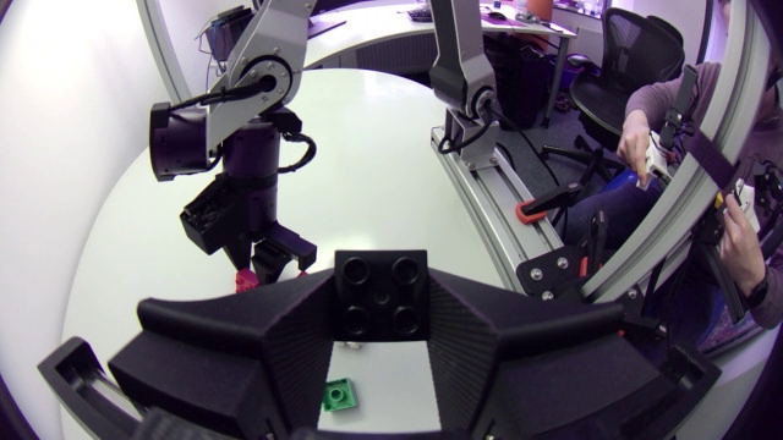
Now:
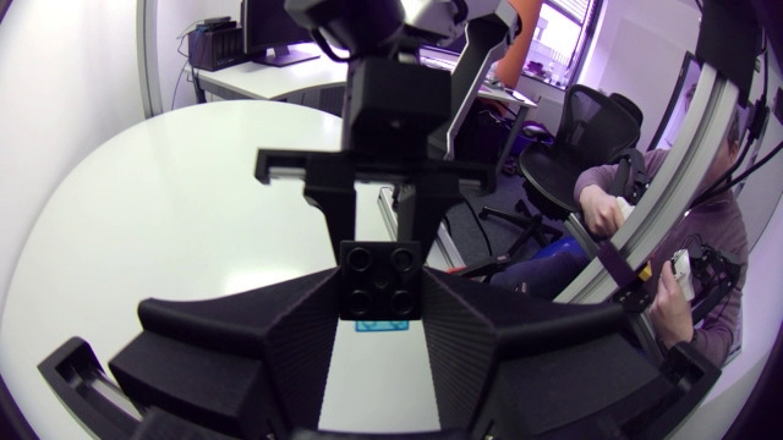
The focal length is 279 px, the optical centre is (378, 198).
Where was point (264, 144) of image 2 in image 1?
[305, 113]
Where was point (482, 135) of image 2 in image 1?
[529, 71]
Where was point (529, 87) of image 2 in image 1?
[564, 19]
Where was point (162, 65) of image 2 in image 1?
[185, 67]
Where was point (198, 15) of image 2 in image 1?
[211, 12]
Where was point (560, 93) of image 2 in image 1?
[597, 22]
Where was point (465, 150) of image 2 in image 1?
[514, 90]
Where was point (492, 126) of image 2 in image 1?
[537, 62]
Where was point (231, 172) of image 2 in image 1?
hidden
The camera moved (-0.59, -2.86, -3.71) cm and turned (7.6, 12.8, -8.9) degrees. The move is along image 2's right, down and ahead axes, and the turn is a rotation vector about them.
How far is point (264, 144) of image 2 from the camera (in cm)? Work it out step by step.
Match in image 1: (305, 113)
Lens distortion: too large to triangulate
Depth by eye ~ 61.9 cm
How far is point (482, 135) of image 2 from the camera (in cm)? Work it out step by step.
Match in image 1: (529, 71)
Lens distortion: too large to triangulate
Depth by eye ~ 161.5 cm
